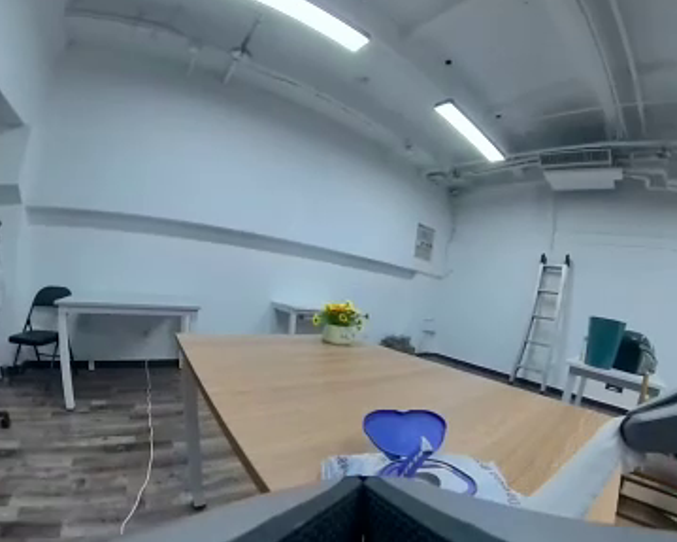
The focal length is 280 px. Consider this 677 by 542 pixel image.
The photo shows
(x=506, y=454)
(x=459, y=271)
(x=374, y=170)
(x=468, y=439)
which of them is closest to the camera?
(x=506, y=454)

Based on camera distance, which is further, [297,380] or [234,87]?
[234,87]

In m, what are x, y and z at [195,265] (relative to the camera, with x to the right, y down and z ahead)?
(-1.449, -0.097, 2.789)

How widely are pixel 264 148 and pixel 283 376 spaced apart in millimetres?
3001

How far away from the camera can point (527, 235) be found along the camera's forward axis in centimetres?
382.6

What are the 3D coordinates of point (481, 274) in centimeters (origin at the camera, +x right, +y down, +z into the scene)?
(227.8, -0.8, 426.0)

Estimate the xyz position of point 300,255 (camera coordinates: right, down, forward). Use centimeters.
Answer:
(-45.0, -18.6, 345.0)

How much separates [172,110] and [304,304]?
2.52 meters

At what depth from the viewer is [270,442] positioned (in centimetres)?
32.7

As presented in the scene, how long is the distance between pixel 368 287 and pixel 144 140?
313.9 centimetres

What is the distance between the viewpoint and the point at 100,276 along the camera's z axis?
7.449 feet

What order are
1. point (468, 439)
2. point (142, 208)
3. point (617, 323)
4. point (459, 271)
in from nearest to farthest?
1. point (468, 439)
2. point (617, 323)
3. point (142, 208)
4. point (459, 271)

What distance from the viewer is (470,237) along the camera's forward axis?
459.2 cm

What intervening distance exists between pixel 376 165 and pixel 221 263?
244.3 centimetres

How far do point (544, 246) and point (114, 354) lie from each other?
17.795ft

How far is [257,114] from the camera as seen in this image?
300.9 centimetres

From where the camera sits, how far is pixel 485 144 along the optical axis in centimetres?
292.4

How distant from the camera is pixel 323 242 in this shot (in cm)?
354.7

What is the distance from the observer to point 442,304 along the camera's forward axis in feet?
15.43

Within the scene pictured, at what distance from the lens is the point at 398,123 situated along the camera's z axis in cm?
357.5

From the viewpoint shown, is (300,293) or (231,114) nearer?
(231,114)

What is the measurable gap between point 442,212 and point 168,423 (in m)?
4.81

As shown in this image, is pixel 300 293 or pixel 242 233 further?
pixel 300 293
